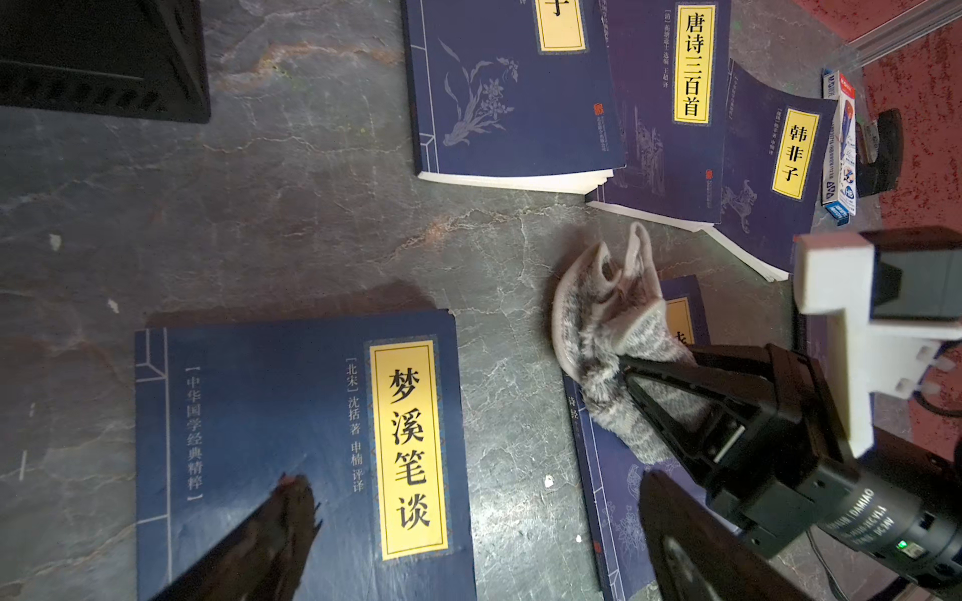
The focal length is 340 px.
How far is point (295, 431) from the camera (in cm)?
14.9
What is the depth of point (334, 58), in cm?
18.3
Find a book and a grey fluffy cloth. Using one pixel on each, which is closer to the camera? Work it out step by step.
Book: pixel (325, 399), depth ≈ 15.4 cm
Grey fluffy cloth: pixel (609, 301), depth ≈ 20.9 cm
Comparison: 15.4 < 20.9
Closer to the camera: book
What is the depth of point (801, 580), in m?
0.33
